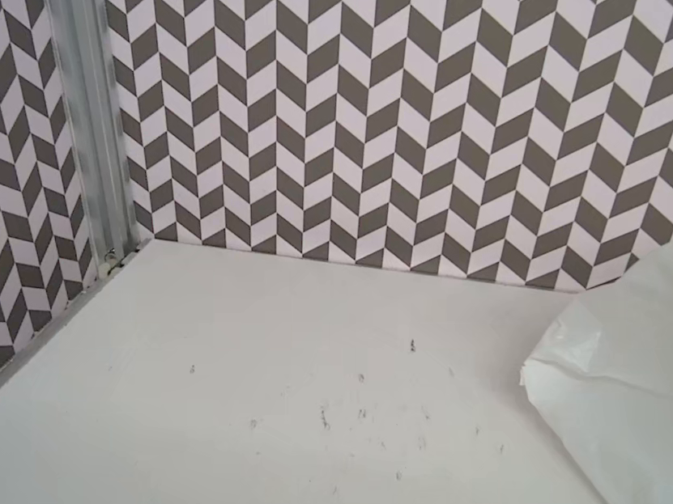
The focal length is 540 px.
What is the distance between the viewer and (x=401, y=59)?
44.9cm

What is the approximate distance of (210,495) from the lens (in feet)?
0.892

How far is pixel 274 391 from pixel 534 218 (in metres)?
0.286

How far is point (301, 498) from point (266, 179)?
0.296 meters

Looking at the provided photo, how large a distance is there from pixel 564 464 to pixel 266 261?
27.4cm

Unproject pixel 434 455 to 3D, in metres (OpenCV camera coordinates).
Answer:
(0.052, 0.107, 0.316)

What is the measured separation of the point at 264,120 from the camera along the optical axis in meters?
0.481

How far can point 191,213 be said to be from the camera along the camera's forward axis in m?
0.528

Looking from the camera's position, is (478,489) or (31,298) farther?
(31,298)

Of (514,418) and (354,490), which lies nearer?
(354,490)

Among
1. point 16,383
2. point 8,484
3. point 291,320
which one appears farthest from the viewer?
point 291,320

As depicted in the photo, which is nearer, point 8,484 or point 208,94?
point 8,484

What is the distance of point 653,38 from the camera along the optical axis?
432 mm

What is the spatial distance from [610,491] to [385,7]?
335 mm

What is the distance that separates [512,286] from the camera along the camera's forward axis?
1.655 ft

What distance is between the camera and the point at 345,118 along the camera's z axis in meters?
0.476

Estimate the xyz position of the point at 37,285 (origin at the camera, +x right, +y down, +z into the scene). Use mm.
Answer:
(-275, 29, 461)

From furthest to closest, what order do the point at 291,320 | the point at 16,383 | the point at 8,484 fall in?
the point at 291,320
the point at 16,383
the point at 8,484

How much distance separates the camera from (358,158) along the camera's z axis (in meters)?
0.492

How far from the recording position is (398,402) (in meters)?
0.351

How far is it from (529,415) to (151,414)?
0.232 meters

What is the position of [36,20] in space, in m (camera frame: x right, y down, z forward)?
(-0.250, -0.180, 0.418)

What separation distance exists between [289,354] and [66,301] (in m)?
0.270
